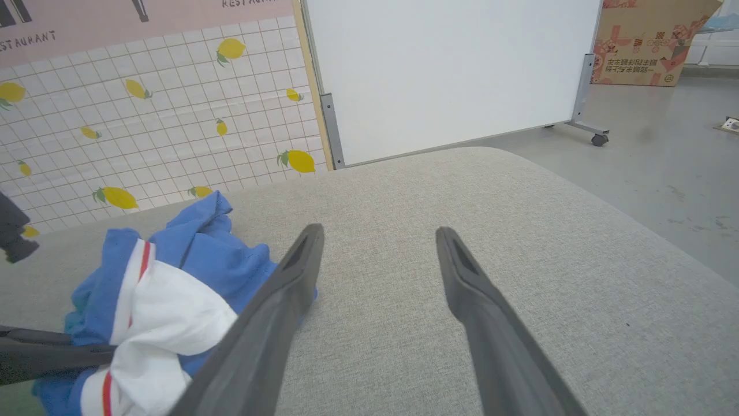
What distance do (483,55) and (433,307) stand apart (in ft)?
3.434

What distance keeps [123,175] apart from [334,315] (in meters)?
0.901

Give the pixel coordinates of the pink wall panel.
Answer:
[29, 39]

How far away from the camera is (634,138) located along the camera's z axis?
111.5 centimetres

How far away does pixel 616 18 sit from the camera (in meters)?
1.681

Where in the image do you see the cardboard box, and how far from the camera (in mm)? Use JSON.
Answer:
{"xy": [646, 40], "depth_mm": 1618}

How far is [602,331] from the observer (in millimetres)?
190

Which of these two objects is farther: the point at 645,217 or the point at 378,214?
the point at 645,217

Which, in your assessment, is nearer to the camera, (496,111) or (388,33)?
(388,33)

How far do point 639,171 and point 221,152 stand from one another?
1.330 meters

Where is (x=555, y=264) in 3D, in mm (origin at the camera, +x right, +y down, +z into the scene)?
(165, 50, 246)

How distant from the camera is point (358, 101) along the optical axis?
983 mm

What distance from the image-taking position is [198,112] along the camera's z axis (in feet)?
2.473

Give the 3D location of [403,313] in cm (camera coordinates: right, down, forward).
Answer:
(2.8, 8.3, 22.1)

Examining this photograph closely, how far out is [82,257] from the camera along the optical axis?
323 mm

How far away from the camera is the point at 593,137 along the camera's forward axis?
1.098 metres

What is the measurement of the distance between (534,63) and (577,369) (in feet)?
3.889

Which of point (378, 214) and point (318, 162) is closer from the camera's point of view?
point (378, 214)

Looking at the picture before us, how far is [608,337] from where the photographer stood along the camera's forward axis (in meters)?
0.186
